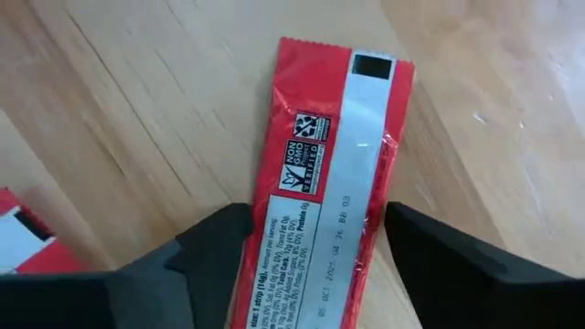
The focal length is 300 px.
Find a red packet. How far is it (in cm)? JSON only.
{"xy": [342, 86], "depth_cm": 9.2}
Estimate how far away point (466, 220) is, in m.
0.102
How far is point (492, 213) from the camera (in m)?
0.102
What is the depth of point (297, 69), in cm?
9.1
